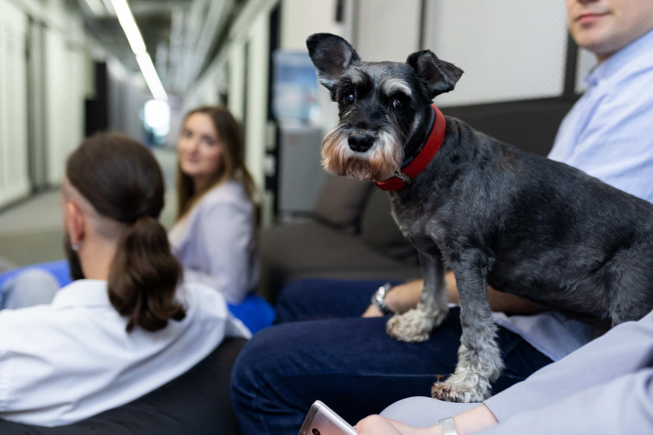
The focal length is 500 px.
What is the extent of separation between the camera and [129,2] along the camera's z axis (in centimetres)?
1013

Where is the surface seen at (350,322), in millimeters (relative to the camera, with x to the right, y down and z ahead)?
(67, 291, 1373)

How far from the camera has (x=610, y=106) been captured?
1.22m

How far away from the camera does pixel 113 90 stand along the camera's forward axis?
14.9m

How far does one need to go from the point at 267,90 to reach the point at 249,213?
22.1 feet

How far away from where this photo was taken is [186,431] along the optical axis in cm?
131

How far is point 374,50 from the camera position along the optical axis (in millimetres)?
4770

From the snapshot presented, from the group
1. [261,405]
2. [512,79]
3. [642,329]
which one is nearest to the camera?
[642,329]

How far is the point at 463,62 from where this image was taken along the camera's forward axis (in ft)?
11.1

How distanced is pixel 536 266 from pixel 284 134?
4986mm

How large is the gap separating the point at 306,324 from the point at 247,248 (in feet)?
3.47

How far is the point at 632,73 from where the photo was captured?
1226 millimetres

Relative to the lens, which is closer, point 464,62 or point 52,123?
point 464,62

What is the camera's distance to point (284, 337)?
1307 millimetres

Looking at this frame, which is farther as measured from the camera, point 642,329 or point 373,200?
point 373,200

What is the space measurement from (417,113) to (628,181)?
0.55 meters

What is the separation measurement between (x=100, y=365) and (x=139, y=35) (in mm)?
14289

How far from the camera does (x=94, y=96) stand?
1278 cm

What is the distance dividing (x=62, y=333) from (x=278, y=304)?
1.04m

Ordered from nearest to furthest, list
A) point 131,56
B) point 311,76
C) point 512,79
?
point 512,79 → point 311,76 → point 131,56

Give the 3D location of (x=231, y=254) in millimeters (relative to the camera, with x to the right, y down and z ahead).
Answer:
(-434, 169, 2262)

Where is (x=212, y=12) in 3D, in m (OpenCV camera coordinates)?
(-2.52, -4.52, 10.95)

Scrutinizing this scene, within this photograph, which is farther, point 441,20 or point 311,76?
point 311,76
